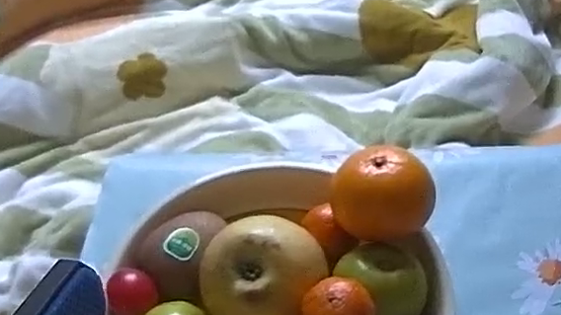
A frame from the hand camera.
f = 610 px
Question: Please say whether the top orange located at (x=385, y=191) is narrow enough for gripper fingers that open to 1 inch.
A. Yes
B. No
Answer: B

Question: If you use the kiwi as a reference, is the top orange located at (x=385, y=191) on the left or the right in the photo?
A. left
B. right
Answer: B

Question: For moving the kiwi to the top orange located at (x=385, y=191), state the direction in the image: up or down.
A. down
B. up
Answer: B

